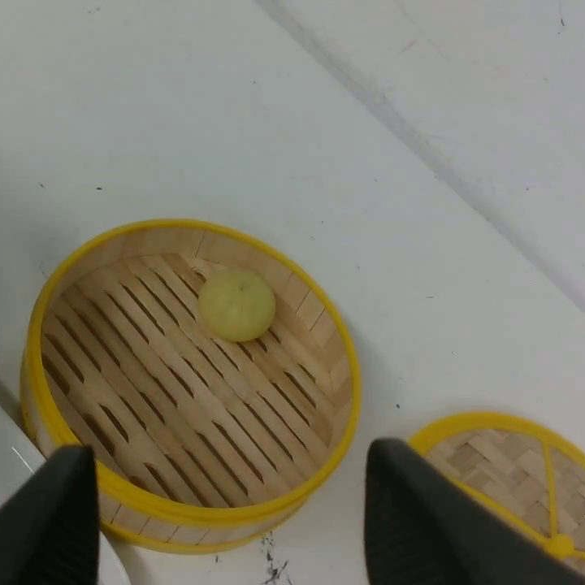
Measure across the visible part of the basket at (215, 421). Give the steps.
Real size ≈ 22.5 cm
Edge pixels: (79, 249), (297, 508)
Size in the image = √((297 - 79)² + (508 - 249)²) = 339 px
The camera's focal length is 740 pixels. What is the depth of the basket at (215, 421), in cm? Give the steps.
Depth = focal length × real size / size in the image = 740 × 22.5 / 339 = 49.1 cm
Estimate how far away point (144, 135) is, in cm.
68.3
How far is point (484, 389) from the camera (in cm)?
60.7
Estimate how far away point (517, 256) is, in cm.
71.5
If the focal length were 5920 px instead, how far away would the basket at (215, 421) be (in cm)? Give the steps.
Depth = focal length × real size / size in the image = 5920 × 22.5 / 339 = 392.9 cm
